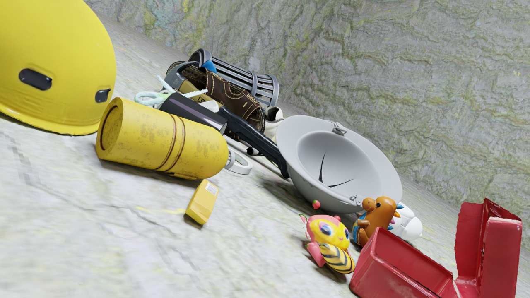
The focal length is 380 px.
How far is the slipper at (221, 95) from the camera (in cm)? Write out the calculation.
Opposite edges: (172, 63), (264, 123)
Real size across the line of sight ≈ 24.5 cm
Size in pixels = √((264 − 172)² + (123 − 63)²) = 110 px
Distance from the camera = focal length × real size ÷ size in pixels = 380 × 24.5 ÷ 110 = 84.6 cm
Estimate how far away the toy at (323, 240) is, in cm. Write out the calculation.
Opposite edges: (336, 215), (336, 271)
Real size across the line of sight ≈ 6.9 cm
Size in pixels = 271 − 215 = 56 px
Distance from the camera = focal length × real size ÷ size in pixels = 380 × 6.9 ÷ 56 = 46.8 cm
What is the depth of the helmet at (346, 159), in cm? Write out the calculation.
Opposite edges: (275, 133), (399, 202)
Real size across the line of sight ≈ 25.8 cm
Size in pixels = √((399 − 275)² + (202 − 133)²) = 142 px
Distance from the camera = focal length × real size ÷ size in pixels = 380 × 25.8 ÷ 142 = 69.0 cm
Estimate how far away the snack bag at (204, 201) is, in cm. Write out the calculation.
Opposite edges: (212, 183), (194, 219)
Real size across the line of sight ≈ 4.5 cm
Size in pixels = √((212 − 194)² + (219 − 183)²) = 40 px
Distance from the camera = focal length × real size ÷ size in pixels = 380 × 4.5 ÷ 40 = 42.8 cm
